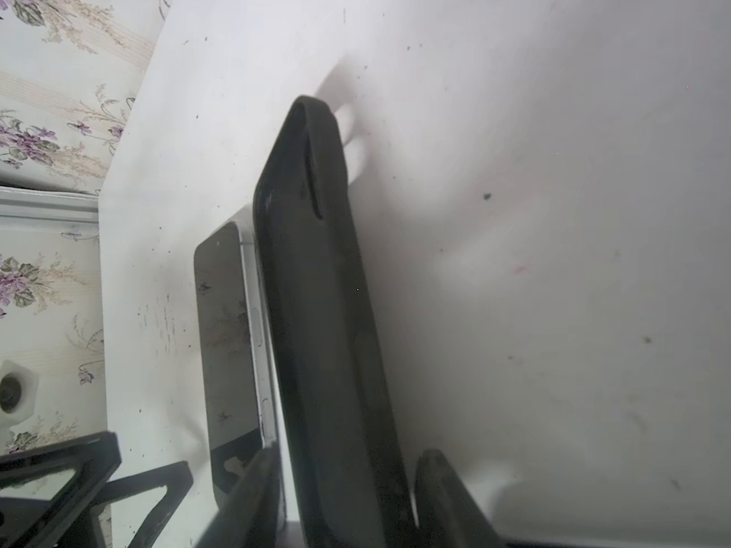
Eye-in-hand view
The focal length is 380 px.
Prompt: If you were moving the phone at column 233, row 337 instead, would you move it right or left, as the camera sees it, to put it dead centre?
Response: right

Prompt: In a left-right flipped copy of this image, is the gripper to the left or right of the phone at column 233, row 337?
Response: left

